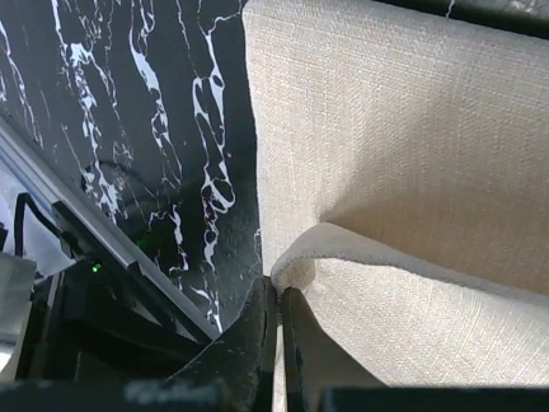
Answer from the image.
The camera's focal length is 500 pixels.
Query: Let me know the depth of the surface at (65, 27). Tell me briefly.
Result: The surface at (65, 27) appears at a camera distance of 12.8 inches.
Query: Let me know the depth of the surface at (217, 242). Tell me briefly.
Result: The surface at (217, 242) appears at a camera distance of 11.9 inches.
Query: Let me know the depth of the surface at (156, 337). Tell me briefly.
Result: The surface at (156, 337) appears at a camera distance of 10.4 inches.
